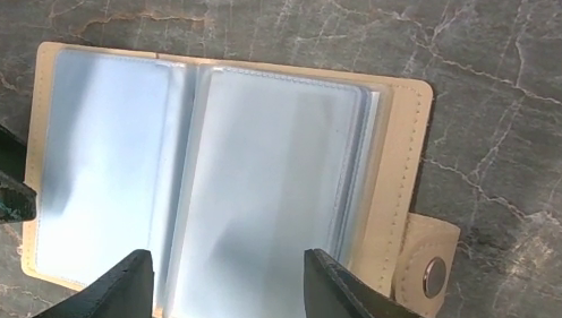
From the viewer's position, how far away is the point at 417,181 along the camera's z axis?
0.159 m

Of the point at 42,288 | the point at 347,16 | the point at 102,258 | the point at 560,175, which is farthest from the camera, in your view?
the point at 42,288

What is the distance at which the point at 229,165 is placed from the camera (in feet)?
0.574

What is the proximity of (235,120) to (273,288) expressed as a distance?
0.060 metres

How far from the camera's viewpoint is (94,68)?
193 mm

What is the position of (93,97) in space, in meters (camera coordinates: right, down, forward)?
(-0.075, -0.025, 0.193)

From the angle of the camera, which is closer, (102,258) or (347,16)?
(347,16)

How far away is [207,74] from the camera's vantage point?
0.585 feet

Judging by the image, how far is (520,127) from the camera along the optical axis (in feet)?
0.492

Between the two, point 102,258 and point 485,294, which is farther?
point 102,258

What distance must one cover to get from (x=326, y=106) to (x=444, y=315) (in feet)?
0.249

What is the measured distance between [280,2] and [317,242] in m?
0.084

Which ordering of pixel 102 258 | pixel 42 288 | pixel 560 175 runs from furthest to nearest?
pixel 42 288, pixel 102 258, pixel 560 175

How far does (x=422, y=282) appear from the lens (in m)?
0.156

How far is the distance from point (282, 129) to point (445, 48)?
0.056 meters

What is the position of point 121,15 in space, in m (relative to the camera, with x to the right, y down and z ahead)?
(-0.065, -0.059, 0.200)

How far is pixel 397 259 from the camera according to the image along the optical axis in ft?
0.517

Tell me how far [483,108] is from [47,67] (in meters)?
0.168

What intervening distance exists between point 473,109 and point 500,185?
2.4 centimetres

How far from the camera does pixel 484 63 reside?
15.4 cm

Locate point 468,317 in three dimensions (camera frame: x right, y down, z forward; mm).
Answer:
(58, 49, 153)

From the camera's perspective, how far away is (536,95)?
0.489ft

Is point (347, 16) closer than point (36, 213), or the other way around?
point (347, 16)
